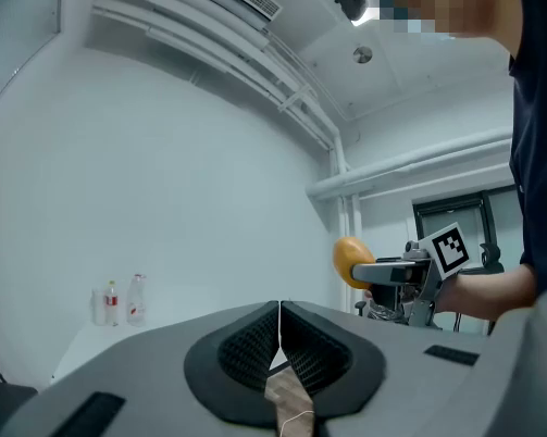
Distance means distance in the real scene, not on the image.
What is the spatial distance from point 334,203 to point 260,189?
1.347 metres

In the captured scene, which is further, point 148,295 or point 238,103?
point 238,103

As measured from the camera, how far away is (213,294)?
1091mm

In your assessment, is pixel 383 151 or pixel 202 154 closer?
pixel 202 154

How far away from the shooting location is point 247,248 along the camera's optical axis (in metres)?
1.369

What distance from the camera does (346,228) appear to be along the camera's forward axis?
1978 millimetres

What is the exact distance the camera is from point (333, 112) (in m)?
2.173

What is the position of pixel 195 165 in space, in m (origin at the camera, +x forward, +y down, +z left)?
(1.174, -0.408, 0.605)

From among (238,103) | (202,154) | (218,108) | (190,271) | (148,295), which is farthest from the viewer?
(238,103)

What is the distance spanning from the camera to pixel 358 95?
1.988 metres

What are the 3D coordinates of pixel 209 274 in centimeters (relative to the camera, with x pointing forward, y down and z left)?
(110.3, 40.1, 46.1)

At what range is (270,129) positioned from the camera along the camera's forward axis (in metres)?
1.890

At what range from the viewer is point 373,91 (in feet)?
6.117

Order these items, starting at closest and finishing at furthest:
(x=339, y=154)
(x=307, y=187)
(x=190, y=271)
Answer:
(x=190, y=271), (x=339, y=154), (x=307, y=187)

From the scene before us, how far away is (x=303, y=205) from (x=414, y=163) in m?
1.343

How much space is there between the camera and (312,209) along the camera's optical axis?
219.2 centimetres

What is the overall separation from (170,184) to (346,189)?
6.058 feet

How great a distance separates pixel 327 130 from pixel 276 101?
37.52 inches

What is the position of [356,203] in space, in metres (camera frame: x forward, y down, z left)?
(1.953, -0.190, -1.053)

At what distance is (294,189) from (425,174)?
5.531 ft

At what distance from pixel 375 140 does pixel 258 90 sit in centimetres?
164.5

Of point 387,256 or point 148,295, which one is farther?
point 387,256

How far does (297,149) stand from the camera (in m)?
2.225
